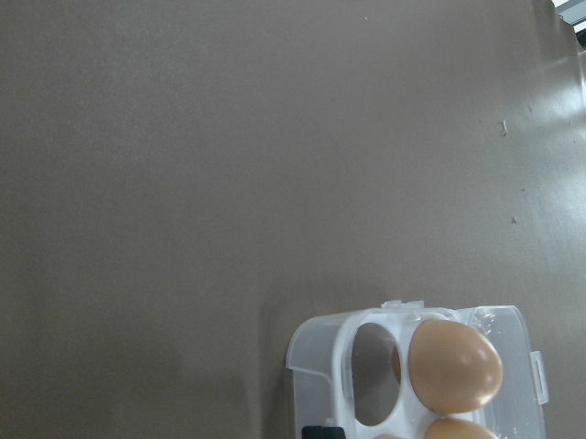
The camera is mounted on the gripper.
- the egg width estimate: 40 mm
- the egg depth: 185 mm
